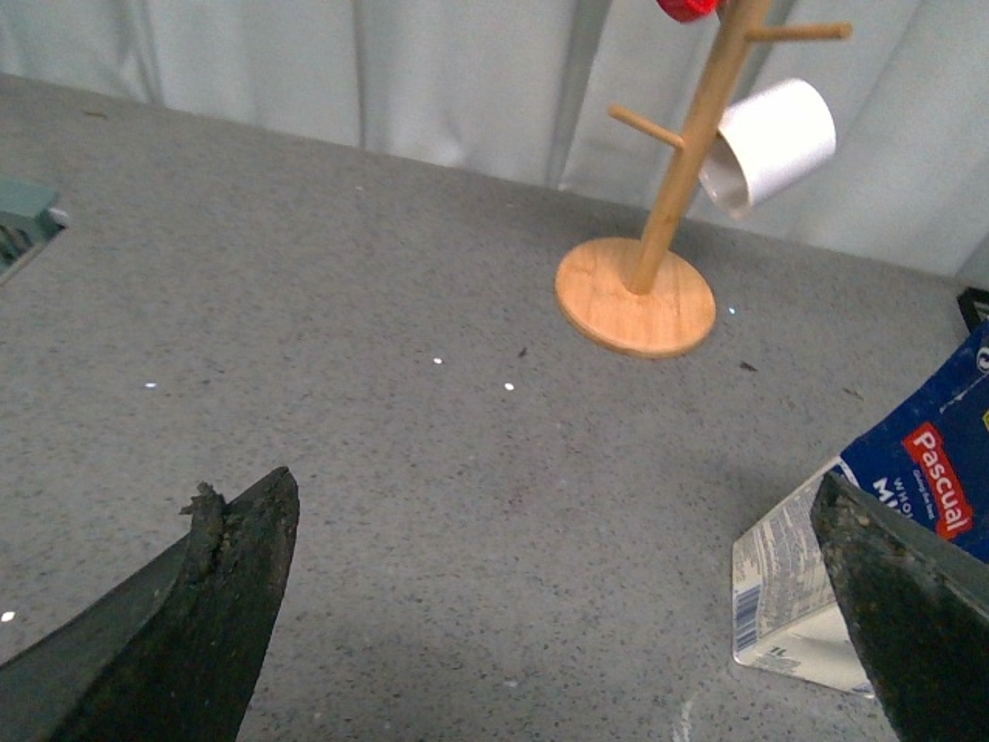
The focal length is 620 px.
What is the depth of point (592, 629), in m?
0.33
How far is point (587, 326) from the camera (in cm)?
46.4
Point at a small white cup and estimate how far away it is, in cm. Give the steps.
Position in the image: (778, 132)
Endpoints: (737, 104), (790, 184)
Size in the image = sqrt((790 - 737)^2 + (184 - 104)^2) = 96 px
Real size: about 6.2 cm
Depth = focal length * real size / size in the image = 620 * 6.2 / 96 = 40.0 cm
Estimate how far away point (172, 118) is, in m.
0.60
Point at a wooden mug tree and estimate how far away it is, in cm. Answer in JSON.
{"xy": [629, 294], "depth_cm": 49.0}
